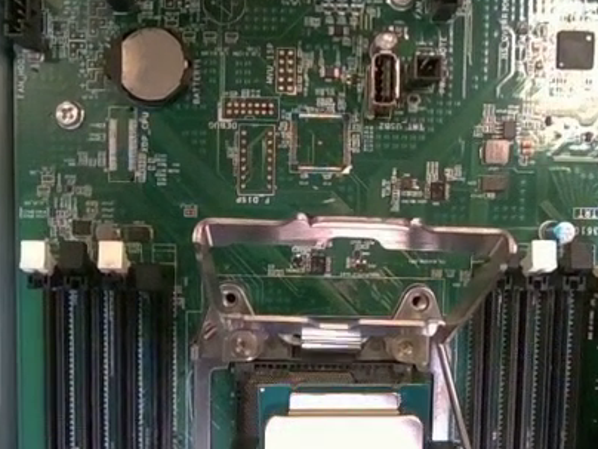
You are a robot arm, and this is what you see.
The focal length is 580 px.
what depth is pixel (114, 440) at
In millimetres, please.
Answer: 168
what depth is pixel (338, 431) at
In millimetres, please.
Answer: 137
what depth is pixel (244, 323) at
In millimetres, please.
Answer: 168
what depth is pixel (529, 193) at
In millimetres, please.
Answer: 174
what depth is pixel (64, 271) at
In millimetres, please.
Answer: 155
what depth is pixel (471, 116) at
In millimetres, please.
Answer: 174
